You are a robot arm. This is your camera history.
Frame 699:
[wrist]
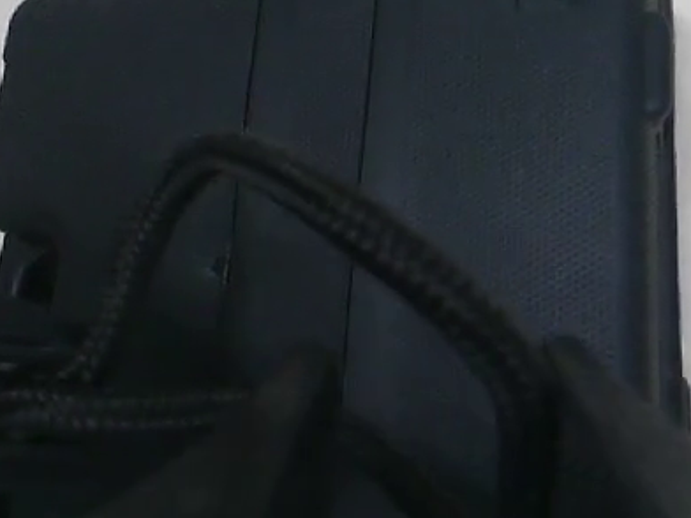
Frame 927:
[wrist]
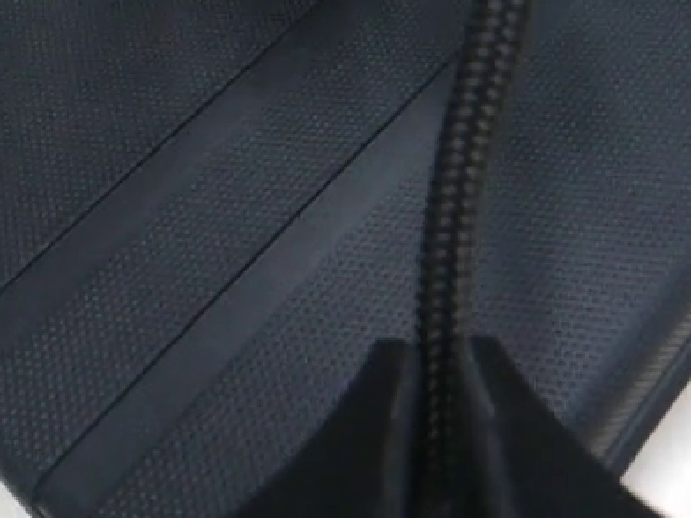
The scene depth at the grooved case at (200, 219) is 18 cm.
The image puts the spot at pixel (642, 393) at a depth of 15 cm.
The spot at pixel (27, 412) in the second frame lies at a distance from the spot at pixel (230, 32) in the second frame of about 9 cm.
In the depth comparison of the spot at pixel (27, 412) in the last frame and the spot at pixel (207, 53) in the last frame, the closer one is the spot at pixel (27, 412) in the last frame.
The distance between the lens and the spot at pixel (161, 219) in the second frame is 18 cm.
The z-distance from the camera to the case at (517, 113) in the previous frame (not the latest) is 21 cm.
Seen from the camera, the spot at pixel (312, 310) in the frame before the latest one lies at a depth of 21 cm.
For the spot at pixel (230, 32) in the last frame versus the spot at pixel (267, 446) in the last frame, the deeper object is the spot at pixel (230, 32) in the last frame.
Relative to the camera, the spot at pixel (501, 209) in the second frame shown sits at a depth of 17 cm.
